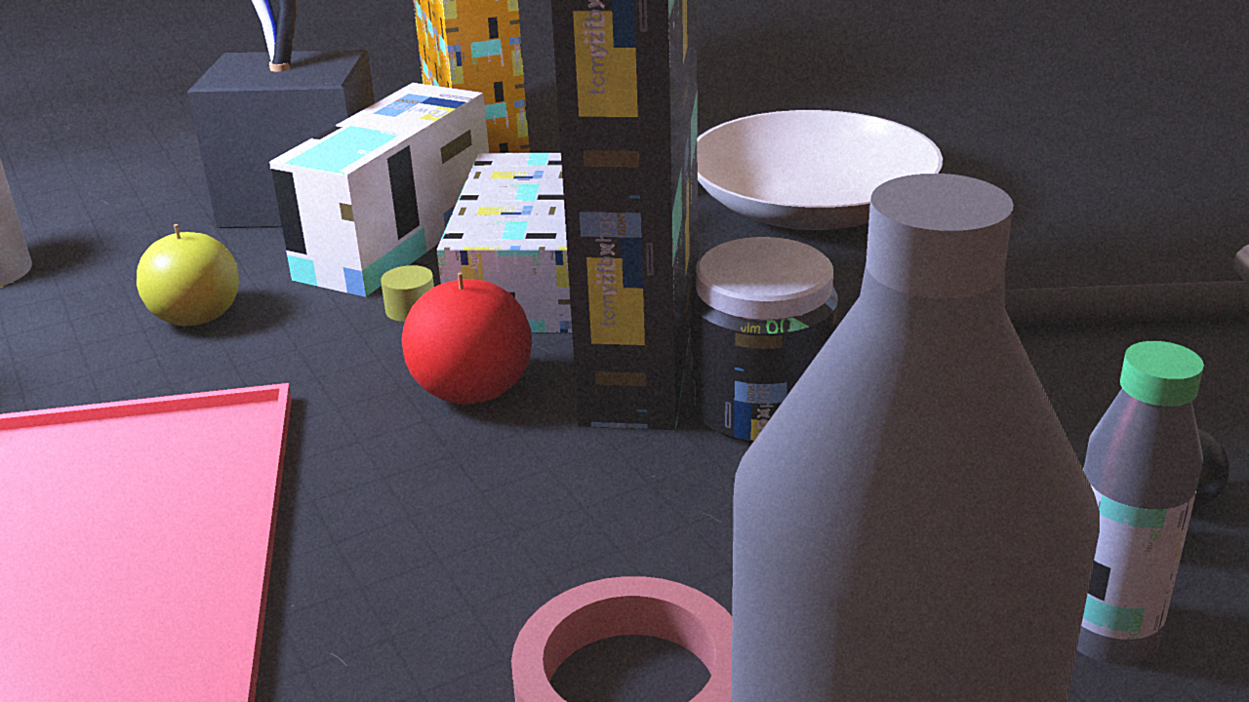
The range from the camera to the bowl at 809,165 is 106.9 centimetres.
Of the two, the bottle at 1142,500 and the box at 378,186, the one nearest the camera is the bottle.
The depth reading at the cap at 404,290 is 86.9 centimetres.
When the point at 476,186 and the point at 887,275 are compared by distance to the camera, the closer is the point at 887,275.
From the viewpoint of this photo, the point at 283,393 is 78.8 centimetres away.
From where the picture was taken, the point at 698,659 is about 59.8 centimetres away.
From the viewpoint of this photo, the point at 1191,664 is 58.5 centimetres away.
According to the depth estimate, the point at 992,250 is 27.3 centimetres from the camera.
